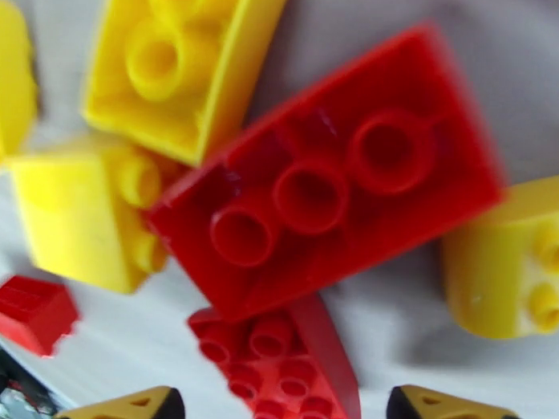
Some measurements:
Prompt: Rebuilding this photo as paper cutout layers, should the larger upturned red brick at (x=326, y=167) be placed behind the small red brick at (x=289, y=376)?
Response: No.

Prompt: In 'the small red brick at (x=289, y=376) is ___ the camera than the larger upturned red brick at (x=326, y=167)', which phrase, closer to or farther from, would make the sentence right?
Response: Farther from.

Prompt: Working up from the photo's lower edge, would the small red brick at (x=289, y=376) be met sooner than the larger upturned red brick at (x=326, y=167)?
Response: Yes.

